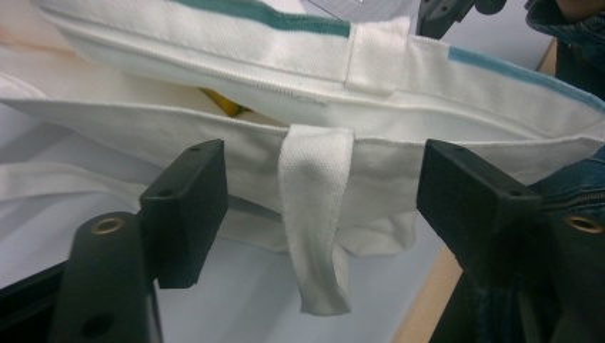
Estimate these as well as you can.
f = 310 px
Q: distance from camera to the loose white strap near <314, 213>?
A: approximately 95 mm
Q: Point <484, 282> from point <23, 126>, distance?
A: approximately 329 mm
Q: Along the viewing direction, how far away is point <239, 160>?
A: approximately 136 mm
